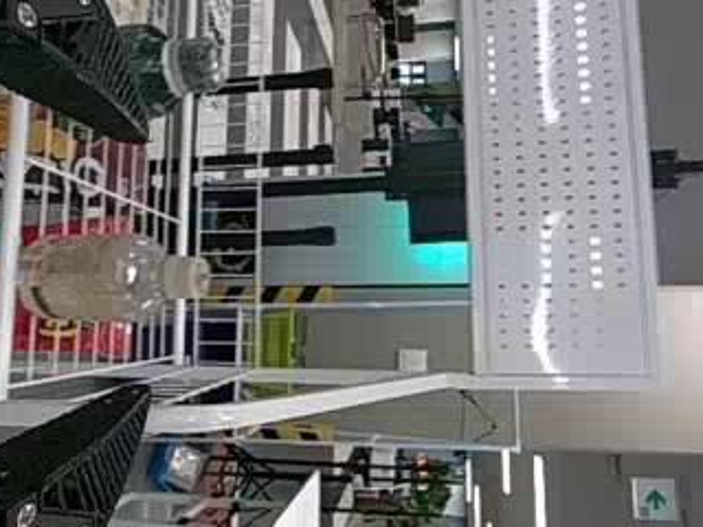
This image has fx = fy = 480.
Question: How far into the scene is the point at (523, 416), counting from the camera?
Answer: Approximately 204.0 cm.

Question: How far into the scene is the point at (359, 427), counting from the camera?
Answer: Approximately 213.1 cm.

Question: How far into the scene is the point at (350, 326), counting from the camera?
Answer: Approximately 220.6 cm.

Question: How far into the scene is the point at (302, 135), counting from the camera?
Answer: Approximately 497.8 cm.

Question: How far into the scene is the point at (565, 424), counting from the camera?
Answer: Approximately 201.0 cm.

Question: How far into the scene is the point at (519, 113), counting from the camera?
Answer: Approximately 54.3 cm.

